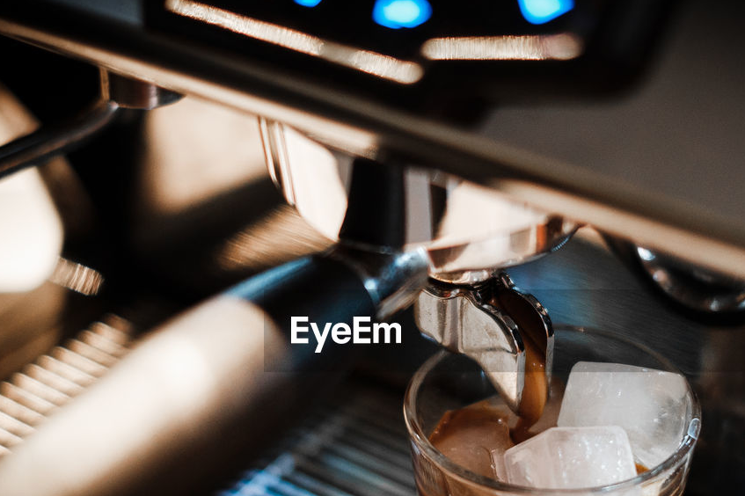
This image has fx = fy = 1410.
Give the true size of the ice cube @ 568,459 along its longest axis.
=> roughly 3.7 cm
